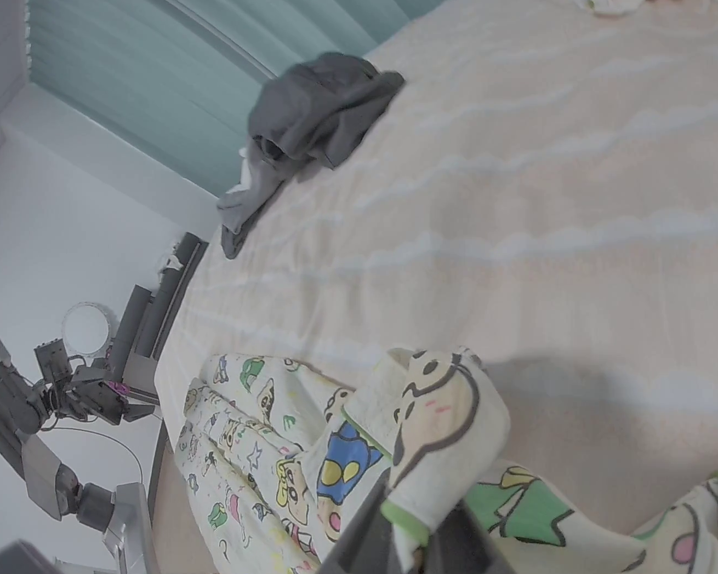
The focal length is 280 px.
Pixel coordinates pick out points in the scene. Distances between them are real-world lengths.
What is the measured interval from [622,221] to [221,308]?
0.63 m

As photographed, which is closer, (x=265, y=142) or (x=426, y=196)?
(x=426, y=196)

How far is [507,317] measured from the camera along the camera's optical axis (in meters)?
0.13

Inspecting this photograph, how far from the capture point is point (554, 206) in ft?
0.45

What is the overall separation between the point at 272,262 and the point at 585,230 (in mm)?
397

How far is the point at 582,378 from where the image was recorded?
0.09 meters

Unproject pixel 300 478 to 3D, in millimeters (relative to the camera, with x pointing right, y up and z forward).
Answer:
(-37, -108, 142)

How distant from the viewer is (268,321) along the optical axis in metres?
0.34

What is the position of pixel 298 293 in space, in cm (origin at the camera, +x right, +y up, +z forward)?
(-6.2, -0.6, 29.7)

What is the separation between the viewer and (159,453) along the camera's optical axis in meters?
2.32

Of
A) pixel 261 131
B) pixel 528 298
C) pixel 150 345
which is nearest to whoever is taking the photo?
pixel 528 298

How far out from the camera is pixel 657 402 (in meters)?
0.07

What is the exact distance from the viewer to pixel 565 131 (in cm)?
15.0

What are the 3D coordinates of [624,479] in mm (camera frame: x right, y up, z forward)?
(98, -71, 62)

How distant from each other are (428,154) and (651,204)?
0.19m

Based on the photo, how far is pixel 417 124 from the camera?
0.976 ft

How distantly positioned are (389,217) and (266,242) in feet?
1.14

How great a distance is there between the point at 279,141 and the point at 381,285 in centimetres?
36.2

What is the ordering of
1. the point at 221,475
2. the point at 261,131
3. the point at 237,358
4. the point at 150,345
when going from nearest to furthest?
the point at 221,475
the point at 237,358
the point at 261,131
the point at 150,345

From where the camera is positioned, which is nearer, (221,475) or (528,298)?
(528,298)

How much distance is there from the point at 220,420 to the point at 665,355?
1.250 ft

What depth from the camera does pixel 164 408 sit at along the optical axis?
748 millimetres

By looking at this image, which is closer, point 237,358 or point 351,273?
point 351,273
